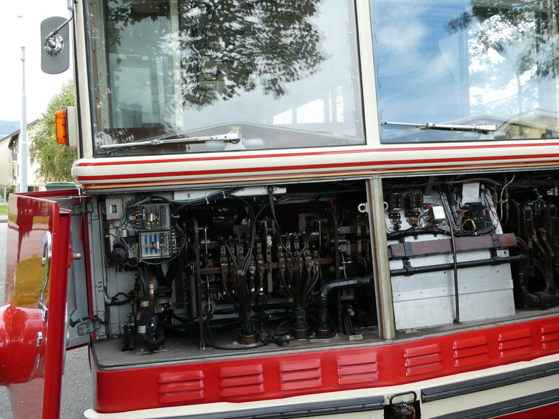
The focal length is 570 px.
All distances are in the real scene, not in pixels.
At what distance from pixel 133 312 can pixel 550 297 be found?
2374 millimetres

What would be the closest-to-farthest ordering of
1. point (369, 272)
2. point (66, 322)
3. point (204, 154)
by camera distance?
point (66, 322) → point (204, 154) → point (369, 272)

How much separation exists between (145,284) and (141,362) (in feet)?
1.54

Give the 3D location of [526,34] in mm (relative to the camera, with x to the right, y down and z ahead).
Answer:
(1467, -1038, 3313)

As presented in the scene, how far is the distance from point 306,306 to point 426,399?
2.83 feet

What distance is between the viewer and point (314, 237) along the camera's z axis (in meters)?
3.22

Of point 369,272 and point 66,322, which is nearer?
point 66,322

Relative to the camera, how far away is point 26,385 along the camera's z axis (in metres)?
2.57

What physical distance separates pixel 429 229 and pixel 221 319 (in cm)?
129

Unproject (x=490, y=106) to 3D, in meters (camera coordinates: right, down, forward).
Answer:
(1.21, -0.59, 3.23)

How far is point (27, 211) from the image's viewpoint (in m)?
3.02

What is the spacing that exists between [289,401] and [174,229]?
1.01 m

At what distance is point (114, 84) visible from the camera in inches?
110

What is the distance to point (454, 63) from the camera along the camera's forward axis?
3.15 metres

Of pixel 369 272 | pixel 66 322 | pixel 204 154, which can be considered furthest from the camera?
pixel 369 272

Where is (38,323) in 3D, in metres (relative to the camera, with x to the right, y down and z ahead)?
(-1.00, 0.47, 2.45)

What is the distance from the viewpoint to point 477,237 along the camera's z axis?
10.2 feet

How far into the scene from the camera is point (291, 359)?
264 centimetres

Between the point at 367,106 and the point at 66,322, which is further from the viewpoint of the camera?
the point at 367,106

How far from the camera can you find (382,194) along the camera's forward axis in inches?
111

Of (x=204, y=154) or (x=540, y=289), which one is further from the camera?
(x=540, y=289)

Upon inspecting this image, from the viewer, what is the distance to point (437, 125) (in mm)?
2976

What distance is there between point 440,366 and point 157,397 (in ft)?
4.35
